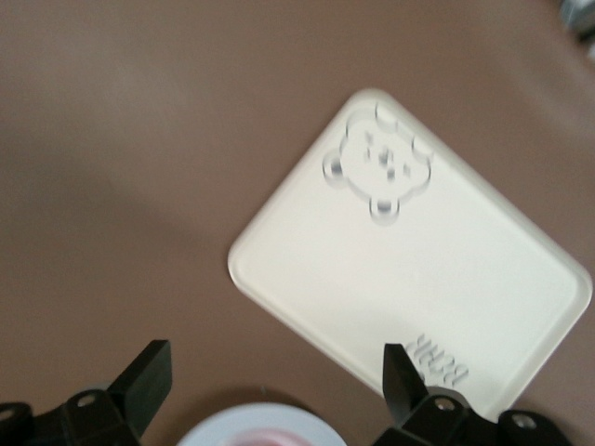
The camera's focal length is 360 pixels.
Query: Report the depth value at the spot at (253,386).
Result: around 40.7 cm
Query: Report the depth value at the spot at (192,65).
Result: around 38.5 cm
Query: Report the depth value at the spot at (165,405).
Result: around 39.8 cm
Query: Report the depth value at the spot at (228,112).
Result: around 39.1 cm
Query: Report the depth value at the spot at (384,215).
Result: around 40.5 cm
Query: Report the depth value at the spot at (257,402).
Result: around 40.8 cm
